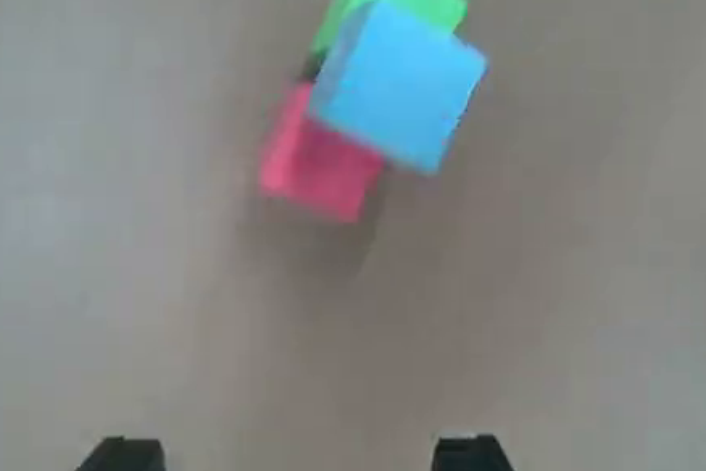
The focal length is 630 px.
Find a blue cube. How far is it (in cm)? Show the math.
Pixel: (397, 79)
Edges: (331, 50), (460, 117)
Apparent size = √((460 - 331)² + (117 - 50)²) = 145 px
Actual size ≈ 7.3 cm
Distance from the camera = focal length · actual size / apparent size = 630 · 7.3 / 145 = 31.7 cm
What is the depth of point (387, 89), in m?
0.292
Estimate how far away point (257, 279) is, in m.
0.417
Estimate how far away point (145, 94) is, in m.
0.374
